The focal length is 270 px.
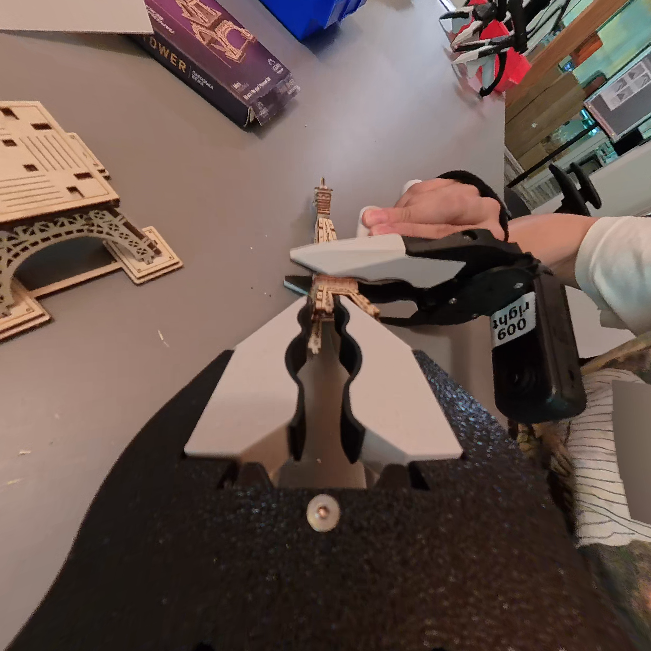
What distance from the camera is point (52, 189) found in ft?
0.316

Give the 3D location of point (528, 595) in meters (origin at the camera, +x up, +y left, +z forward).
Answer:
(-0.040, -0.030, 0.041)

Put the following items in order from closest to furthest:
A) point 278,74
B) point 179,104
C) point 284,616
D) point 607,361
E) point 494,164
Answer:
point 284,616 → point 179,104 → point 278,74 → point 607,361 → point 494,164

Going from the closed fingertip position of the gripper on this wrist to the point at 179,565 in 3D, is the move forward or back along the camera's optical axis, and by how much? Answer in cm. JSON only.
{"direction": "back", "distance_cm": 10.9}

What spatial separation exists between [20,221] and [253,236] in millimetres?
110

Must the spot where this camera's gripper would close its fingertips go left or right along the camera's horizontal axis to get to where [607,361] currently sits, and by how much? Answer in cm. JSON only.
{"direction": "right", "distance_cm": 30.8}

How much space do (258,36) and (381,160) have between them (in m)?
0.170

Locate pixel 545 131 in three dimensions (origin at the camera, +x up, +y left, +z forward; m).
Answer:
(2.841, -3.223, 3.997)

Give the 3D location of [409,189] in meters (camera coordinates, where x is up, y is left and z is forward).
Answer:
(0.102, -0.063, 0.205)

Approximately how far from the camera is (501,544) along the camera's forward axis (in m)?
0.046

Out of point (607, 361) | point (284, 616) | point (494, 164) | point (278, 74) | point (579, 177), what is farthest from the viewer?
point (579, 177)

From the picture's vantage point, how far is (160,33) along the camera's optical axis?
0.587 feet

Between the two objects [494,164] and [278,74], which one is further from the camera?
[494,164]

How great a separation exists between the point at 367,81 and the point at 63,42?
356 millimetres

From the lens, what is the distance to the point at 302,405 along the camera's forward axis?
76 millimetres

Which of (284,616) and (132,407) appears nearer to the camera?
(284,616)

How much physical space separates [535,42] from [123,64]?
14.320 ft

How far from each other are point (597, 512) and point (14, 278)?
39.3cm

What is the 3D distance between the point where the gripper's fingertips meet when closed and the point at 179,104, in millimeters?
175

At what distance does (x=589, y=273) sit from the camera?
1.014ft

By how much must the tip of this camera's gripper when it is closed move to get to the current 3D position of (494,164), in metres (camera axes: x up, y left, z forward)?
(0.348, -0.381, 0.462)

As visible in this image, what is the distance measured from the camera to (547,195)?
423.5 centimetres

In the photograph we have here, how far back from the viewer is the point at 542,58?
101.79 inches

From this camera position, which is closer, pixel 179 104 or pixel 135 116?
pixel 135 116

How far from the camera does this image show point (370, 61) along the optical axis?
1.368 ft

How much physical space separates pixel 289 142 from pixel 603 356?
0.404 meters

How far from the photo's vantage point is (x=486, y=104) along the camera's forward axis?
2.730ft
